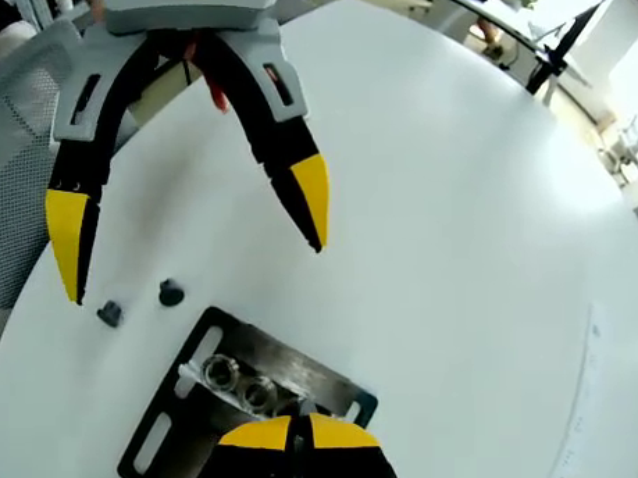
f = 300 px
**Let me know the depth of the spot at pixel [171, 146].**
That's 246 mm.

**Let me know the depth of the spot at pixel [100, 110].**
That's 83 mm.

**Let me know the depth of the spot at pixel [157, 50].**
That's 106 mm.

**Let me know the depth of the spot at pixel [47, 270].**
That's 177 mm.

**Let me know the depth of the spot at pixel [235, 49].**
That's 116 mm.

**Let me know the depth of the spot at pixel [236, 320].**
That's 192 mm.

